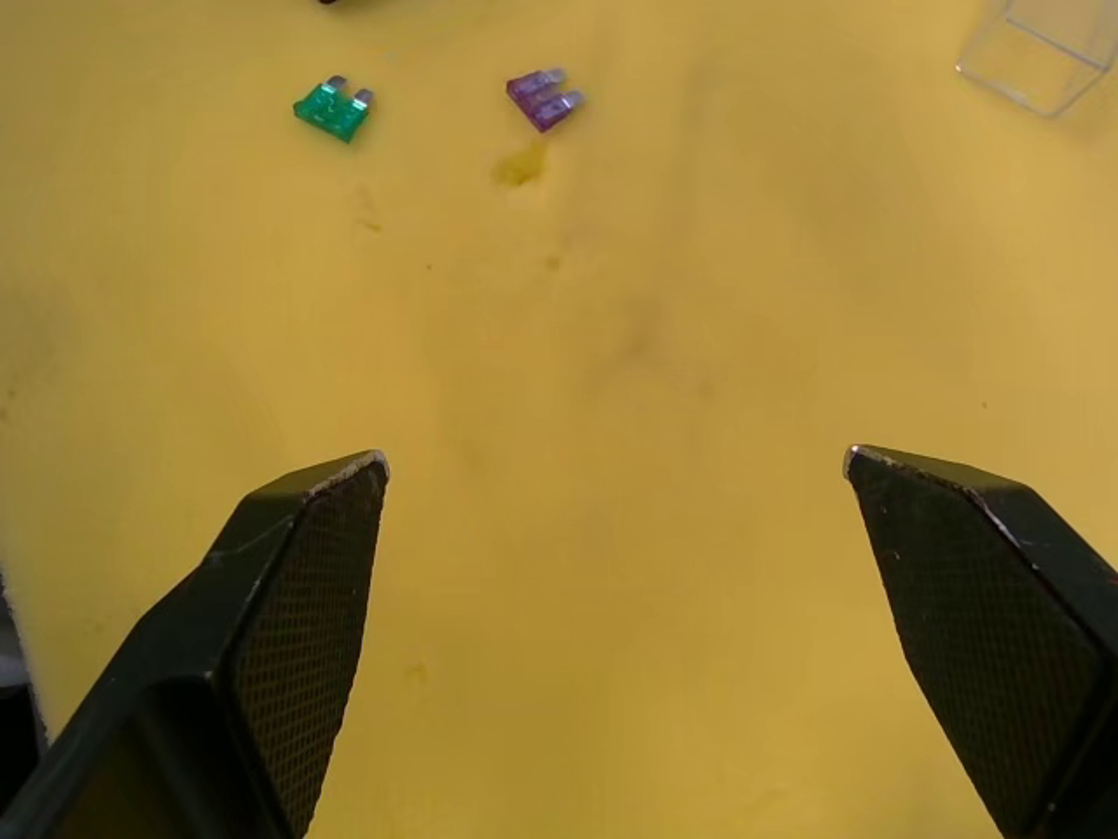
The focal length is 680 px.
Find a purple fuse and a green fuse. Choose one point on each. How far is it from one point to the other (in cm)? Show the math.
Purple fuse: pixel (533, 91), depth ≈ 20.9 cm
Green fuse: pixel (327, 109), depth ≈ 19.7 cm
Difference in the image plane ≈ 6.1 cm
Depth difference = 20.9 − 19.7 = 1.2 cm
Straight-line distance = √(difference in the image plane² + depth difference²) = √(6.1² + 1.2²) = 6.2 cm
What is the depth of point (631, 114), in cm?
21.6
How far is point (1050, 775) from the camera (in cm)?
6.3
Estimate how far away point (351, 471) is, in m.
0.09
